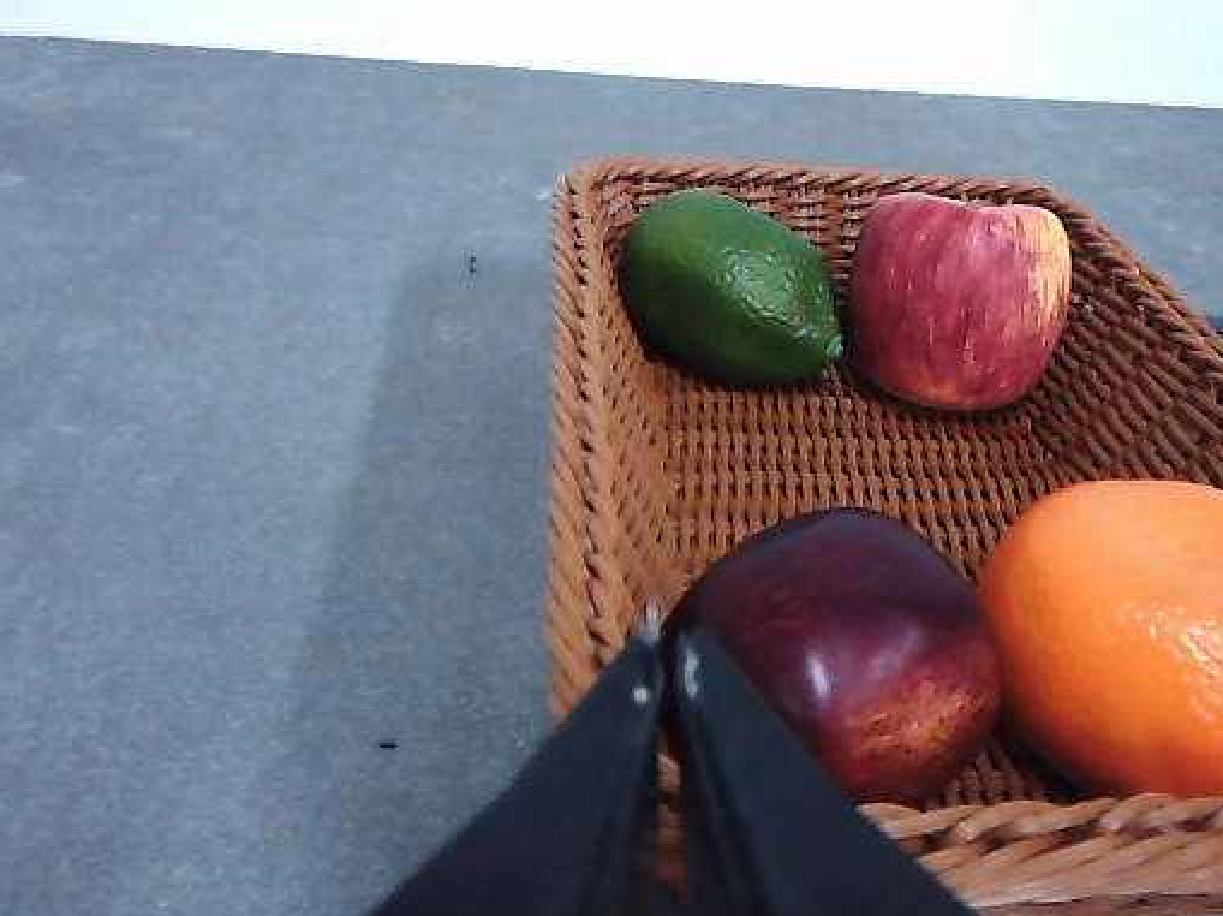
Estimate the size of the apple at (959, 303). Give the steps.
Physical size ≈ 6.7 cm
Opposite edges: (851, 292), (1064, 315)
Size in pixels = √((1064 − 851)² + (315 − 292)²) = 214 px
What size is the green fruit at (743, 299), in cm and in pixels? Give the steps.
Physical size ≈ 8.2 cm
Opposite edges: (625, 240), (840, 348)
Size in pixels = √((840 − 625)² + (348 − 240)²) = 241 px
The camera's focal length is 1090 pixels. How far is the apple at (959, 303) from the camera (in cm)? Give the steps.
Distance from the camera = focal length × physical size / size in pixels = 1090 × 6.7 / 214 = 34.1 cm
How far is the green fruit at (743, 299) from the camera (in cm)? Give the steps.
Distance from the camera = focal length × physical size / size in pixels = 1090 × 8.2 / 241 = 37.1 cm
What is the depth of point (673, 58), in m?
0.704
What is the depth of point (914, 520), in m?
0.325
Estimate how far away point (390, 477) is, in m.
0.338
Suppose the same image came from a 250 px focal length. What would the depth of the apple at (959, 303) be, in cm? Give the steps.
Distance from the camera = focal length × physical size / size in pixels = 250 × 6.7 / 214 = 7.8 cm
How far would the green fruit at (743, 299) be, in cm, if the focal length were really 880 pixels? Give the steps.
Distance from the camera = focal length × physical size / size in pixels = 880 × 8.2 / 241 = 29.9 cm
